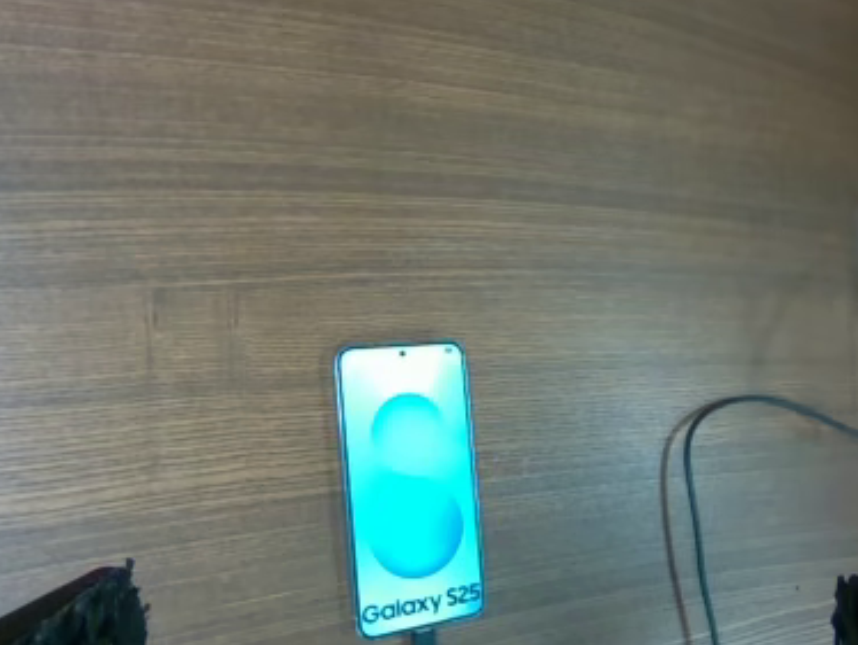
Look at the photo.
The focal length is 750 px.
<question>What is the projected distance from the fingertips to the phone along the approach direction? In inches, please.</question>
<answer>9.8 inches.</answer>
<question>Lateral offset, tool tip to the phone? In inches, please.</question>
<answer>2.0 inches to the left.</answer>
